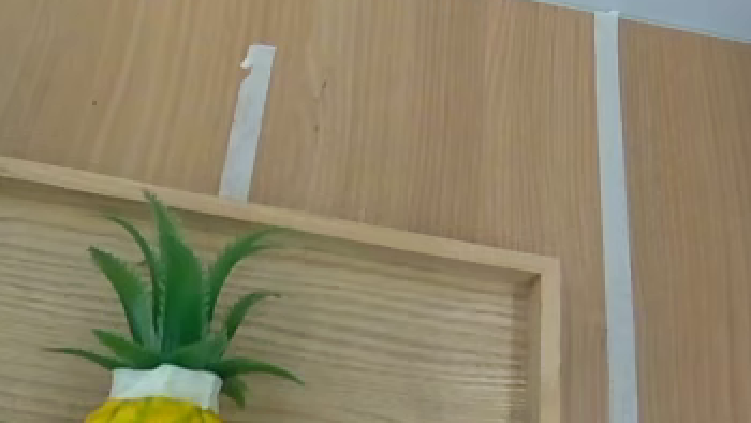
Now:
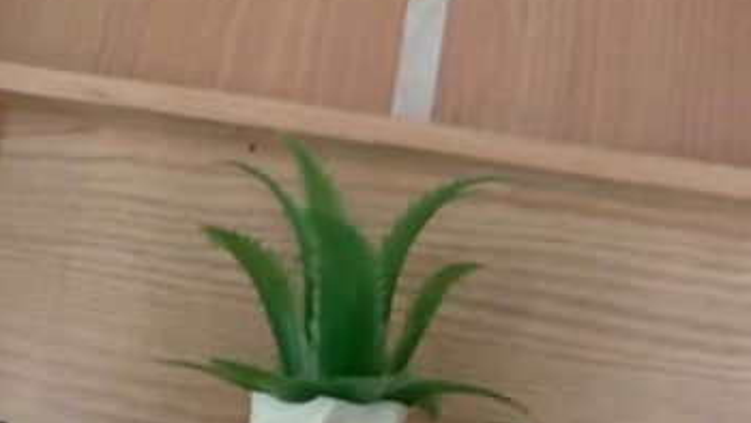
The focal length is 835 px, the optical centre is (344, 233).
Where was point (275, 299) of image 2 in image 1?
[135, 302]
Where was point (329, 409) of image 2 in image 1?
[169, 372]
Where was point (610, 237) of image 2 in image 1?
[367, 285]
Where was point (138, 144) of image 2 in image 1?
[26, 209]
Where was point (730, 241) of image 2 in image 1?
[446, 290]
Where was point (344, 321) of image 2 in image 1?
[182, 314]
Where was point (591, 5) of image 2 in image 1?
[361, 132]
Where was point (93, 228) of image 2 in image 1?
out of view
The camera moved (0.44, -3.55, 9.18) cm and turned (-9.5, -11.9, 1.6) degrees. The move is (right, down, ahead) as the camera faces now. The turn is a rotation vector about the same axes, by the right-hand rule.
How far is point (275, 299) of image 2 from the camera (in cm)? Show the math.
Same point in image 1: (135, 302)
Lens distortion: small
Without the rotation = (135, 302) rotated by (9.5, 11.9, -1.6) degrees = (313, 166)
Parallax in y = 166 − 299 = -133 px
Pixels from centre = 166 − 233 = -67 px
Depth = (focal length × move down − pixels from centre × move ahead) ÷ parallax = (835 × (-3.55) − (-67) × 9.18) ÷ (-133) = (-2964.25 − (-615.06)) ÷ (-133) = -2349.19 ÷ (-133) = 17.7 cm
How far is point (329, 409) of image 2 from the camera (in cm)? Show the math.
Same point in image 1: (169, 372)
Lens distortion: small
Without the rotation = (169, 372) rotated by (9.5, 11.9, -1.6) degrees = (348, 233)
Parallax in y = 233 − 409 = -176 px
Pixels from centre = 233 − 233 = 0 px
Depth = (focal length × move down − pixels from centre × move ahead) ÷ parallax = (835 × (-3.55) − 0 × 9.18) ÷ (-176) = (-2964.25 − 0) ÷ (-176) = -2964.25 ÷ (-176) = 16.8 cm
